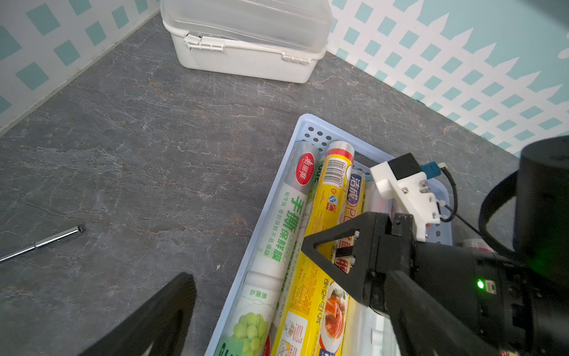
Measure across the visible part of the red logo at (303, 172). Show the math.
Real span: about 4.9 cm
Edge pixels: (300, 184), (309, 153)
Span in pixels = sqrt((309 - 300)^2 + (184 - 153)^2) = 32 px
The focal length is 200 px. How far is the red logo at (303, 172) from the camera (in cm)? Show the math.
Distance = focal length * real span / span in pixels = 200 * 4.9 / 32 = 30.6 cm
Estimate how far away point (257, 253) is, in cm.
23.4
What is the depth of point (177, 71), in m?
0.354
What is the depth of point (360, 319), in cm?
23.8
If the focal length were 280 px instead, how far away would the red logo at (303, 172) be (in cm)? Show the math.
Distance = focal length * real span / span in pixels = 280 * 4.9 / 32 = 42.9 cm
